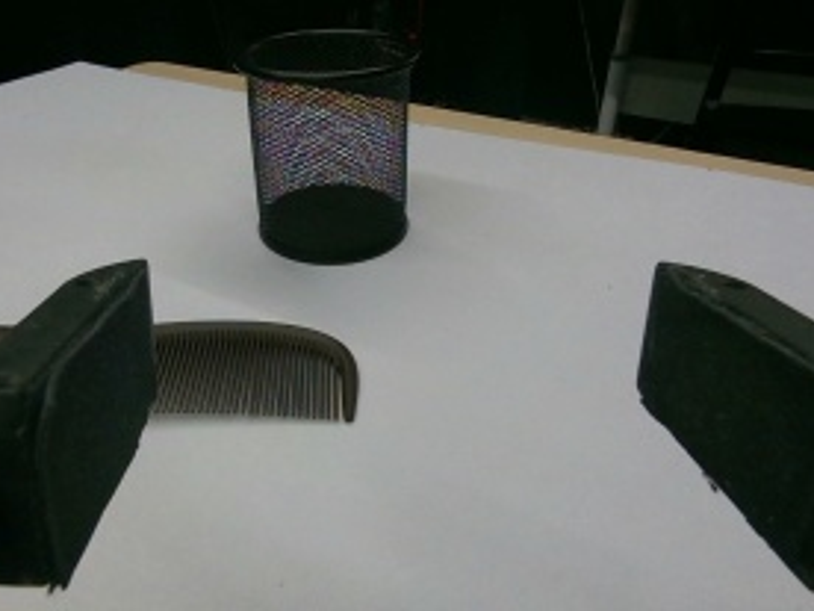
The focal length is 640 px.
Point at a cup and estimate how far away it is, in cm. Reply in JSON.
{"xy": [331, 166], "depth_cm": 30.0}
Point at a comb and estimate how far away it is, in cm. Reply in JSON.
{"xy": [204, 358], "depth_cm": 26.0}
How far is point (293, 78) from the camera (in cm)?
27.7
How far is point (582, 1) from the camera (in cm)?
165.4
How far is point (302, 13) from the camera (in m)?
1.647
